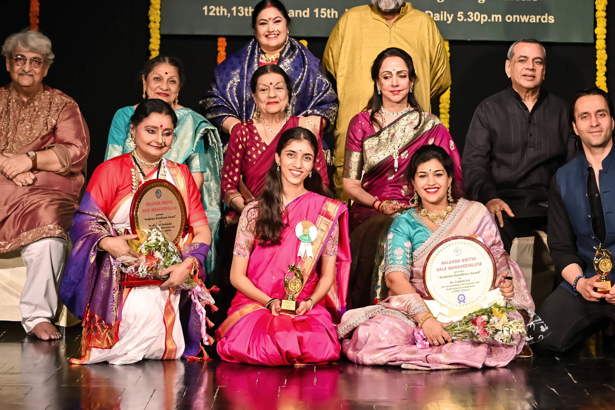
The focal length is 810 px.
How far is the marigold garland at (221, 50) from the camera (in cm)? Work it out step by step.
Edges: (220, 37), (219, 64)
Actual size ≈ 19.2 cm
Size in pixels = √((220 − 219)² + (64 − 37)²) = 27 px
Distance from the camera = focal length × actual size / size in pixels = 810 × 19.2 / 27 = 576.0 cm
